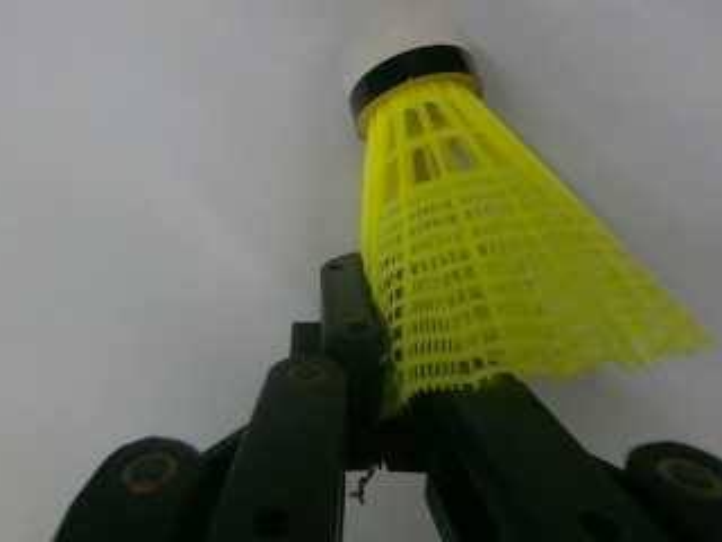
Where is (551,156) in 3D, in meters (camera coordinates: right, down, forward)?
(0.043, -0.026, 0.116)

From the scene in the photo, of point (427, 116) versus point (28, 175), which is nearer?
point (427, 116)

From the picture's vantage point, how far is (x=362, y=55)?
0.264ft

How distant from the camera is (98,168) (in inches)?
4.52

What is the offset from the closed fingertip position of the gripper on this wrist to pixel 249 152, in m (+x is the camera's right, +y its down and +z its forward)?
(-0.025, -0.035, 0.002)

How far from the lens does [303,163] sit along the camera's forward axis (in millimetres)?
115

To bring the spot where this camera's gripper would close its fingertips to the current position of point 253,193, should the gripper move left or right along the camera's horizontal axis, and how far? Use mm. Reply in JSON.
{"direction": "left", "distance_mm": 24}

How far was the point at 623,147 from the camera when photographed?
0.381 ft

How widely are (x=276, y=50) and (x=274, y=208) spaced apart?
0.123 ft

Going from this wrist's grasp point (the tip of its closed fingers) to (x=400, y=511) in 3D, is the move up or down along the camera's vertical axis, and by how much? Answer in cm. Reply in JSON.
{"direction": "down", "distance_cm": 4.8}

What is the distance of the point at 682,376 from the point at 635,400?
0.038 feet

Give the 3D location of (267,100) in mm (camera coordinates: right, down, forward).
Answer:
(-22, -40, 115)

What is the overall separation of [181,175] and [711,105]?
12.2 cm

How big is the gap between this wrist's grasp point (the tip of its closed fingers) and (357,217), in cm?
1.9

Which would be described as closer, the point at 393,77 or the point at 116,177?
the point at 393,77

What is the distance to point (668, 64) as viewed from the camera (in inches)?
4.56

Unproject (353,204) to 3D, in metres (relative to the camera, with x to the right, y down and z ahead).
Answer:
(-0.002, -0.016, 0.116)

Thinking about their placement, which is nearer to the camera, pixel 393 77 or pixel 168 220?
pixel 393 77

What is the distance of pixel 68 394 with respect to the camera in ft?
0.382

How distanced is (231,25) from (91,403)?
9.9cm

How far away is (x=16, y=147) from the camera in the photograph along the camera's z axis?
0.376 feet

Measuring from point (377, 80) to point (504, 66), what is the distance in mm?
52

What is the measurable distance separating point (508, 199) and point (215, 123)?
0.247 feet

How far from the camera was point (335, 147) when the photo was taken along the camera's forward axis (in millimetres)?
115

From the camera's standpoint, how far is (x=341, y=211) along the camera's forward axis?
0.380ft
